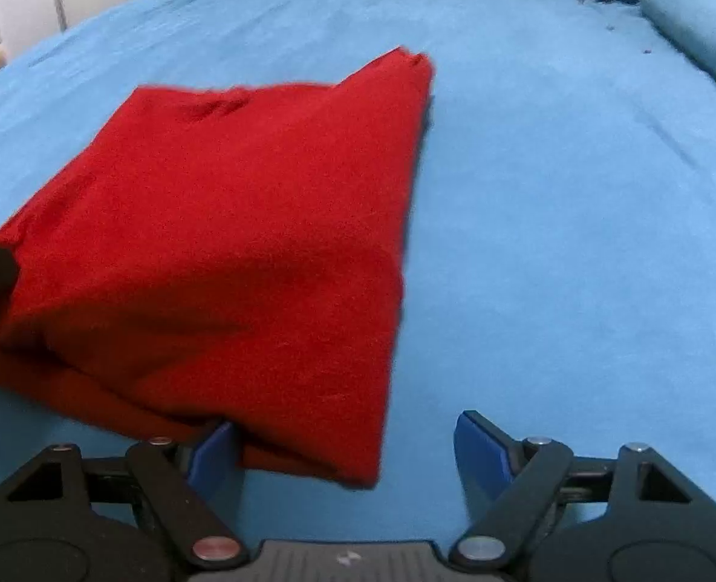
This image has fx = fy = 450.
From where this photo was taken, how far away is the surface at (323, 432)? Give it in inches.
5.2 in
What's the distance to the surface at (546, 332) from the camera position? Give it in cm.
16.7 cm
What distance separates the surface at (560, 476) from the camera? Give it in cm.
7.7 cm
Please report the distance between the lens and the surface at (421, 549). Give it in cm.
5.8 cm
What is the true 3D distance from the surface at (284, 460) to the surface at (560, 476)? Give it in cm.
8.6 cm
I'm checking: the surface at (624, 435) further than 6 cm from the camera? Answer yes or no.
yes
